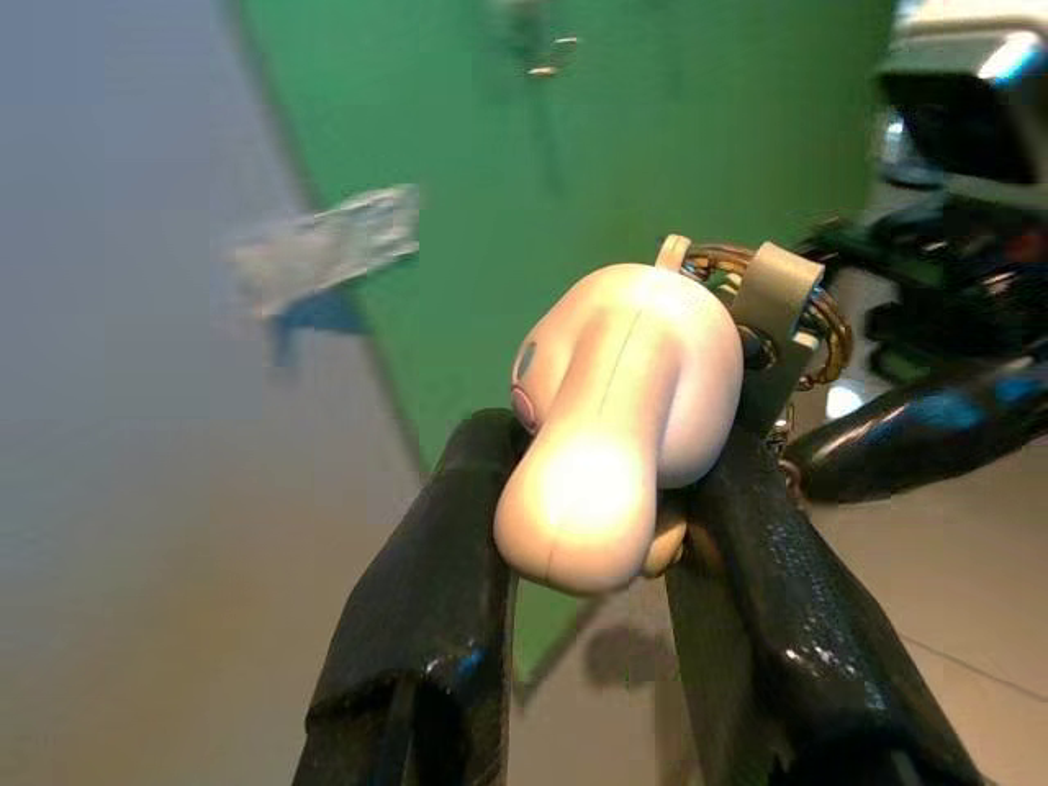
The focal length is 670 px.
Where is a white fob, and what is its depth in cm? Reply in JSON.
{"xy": [621, 420], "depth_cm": 6.8}
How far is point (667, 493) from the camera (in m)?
0.086
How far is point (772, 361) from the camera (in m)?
0.090
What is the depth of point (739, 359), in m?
0.079
